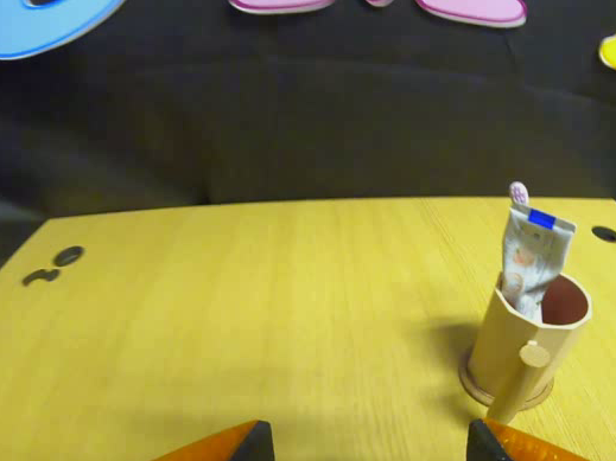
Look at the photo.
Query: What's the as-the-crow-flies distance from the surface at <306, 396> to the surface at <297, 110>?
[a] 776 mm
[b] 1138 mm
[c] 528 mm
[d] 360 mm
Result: [d]
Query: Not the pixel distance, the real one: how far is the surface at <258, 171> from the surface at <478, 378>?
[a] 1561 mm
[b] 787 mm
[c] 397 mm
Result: [c]
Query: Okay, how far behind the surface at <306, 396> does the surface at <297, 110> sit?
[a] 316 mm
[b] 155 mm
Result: [b]
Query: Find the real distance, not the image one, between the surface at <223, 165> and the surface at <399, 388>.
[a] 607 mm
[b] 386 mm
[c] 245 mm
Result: [b]
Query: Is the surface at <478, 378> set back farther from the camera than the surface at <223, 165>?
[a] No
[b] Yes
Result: [a]
